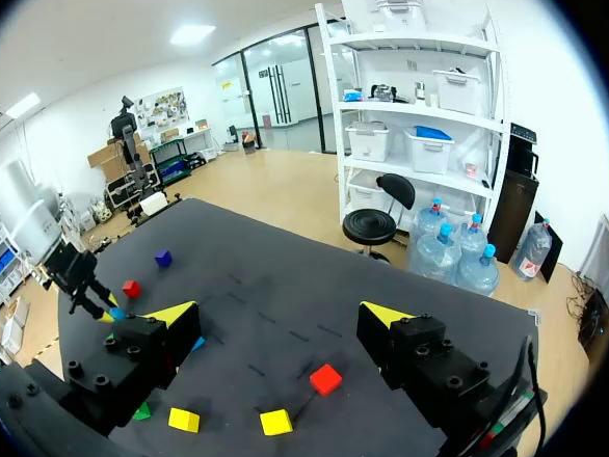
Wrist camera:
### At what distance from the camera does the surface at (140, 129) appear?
110.5 in from the camera.

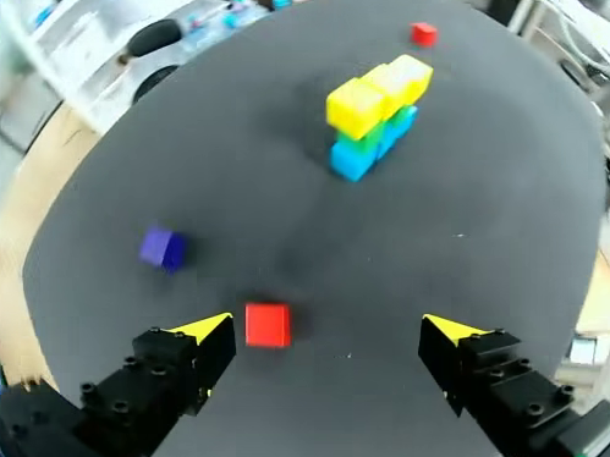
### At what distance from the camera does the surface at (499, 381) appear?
1.8 in from the camera.

